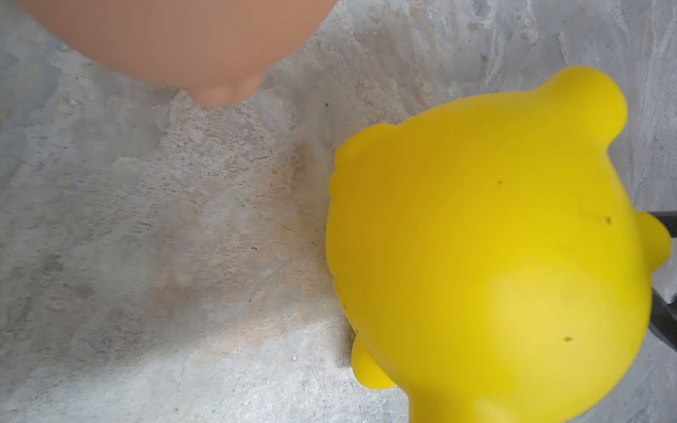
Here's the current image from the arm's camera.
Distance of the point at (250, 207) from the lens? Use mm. 145 mm
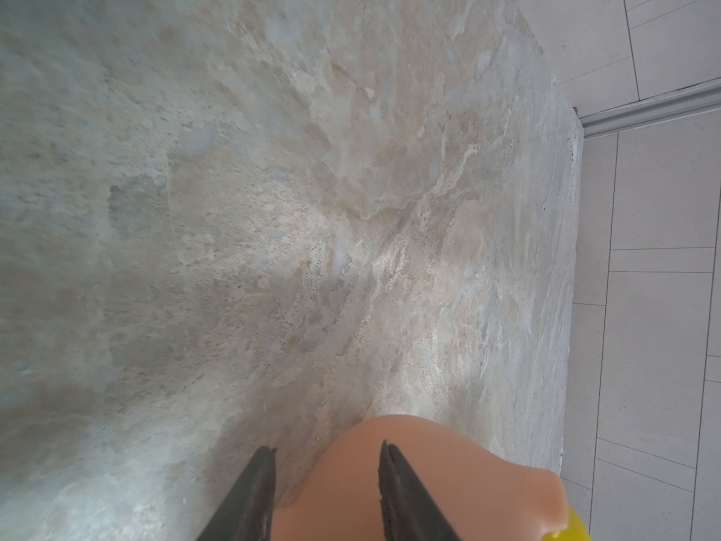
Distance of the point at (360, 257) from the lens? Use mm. 172 mm
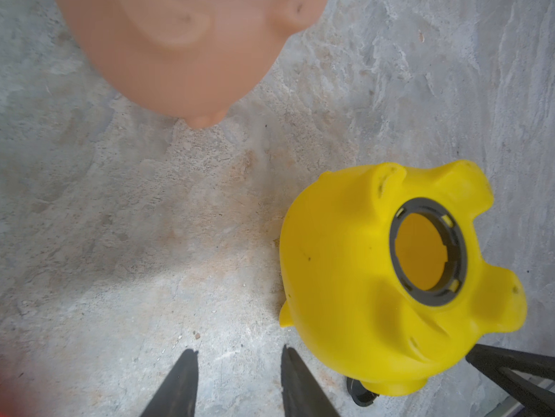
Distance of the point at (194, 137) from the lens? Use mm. 155 mm
